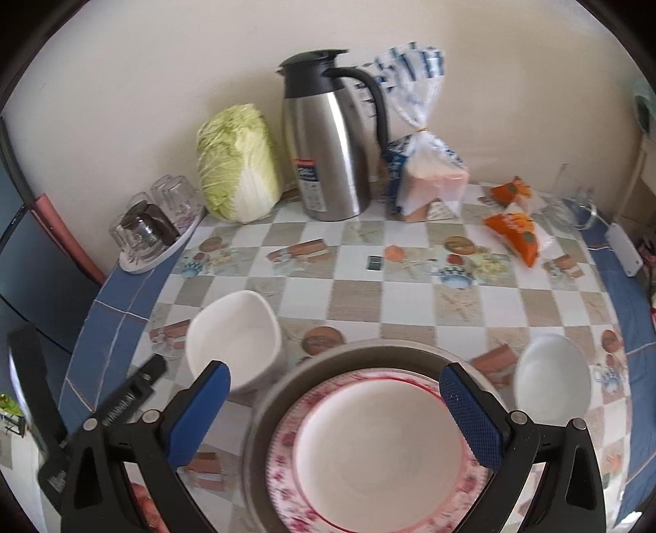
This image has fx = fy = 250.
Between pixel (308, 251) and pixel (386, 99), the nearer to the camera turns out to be pixel (386, 99).
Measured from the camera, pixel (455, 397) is 9 centimeters away.
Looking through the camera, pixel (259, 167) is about 36 centimeters away.
